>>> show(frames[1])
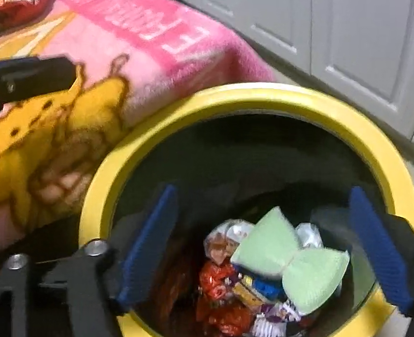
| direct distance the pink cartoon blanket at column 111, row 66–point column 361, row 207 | 28 centimetres |
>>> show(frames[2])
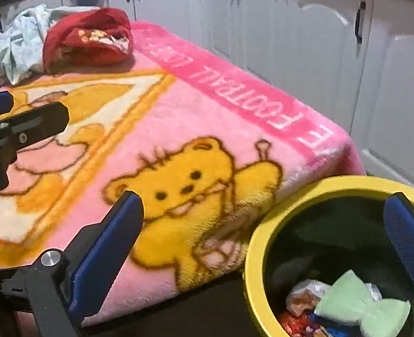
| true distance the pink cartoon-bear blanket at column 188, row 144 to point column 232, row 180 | 9 centimetres |
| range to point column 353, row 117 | 88 centimetres |
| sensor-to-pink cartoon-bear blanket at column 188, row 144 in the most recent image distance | 38 centimetres |
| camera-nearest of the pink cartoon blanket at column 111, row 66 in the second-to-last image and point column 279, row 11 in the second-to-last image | The pink cartoon blanket at column 111, row 66 in the second-to-last image |
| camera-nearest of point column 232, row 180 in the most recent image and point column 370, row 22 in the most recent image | Point column 232, row 180 in the most recent image |
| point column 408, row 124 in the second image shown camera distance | 68 centimetres |
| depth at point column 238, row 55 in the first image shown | 31 centimetres |
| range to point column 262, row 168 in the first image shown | 36 centimetres |
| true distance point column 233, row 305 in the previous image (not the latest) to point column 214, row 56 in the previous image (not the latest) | 31 centimetres |
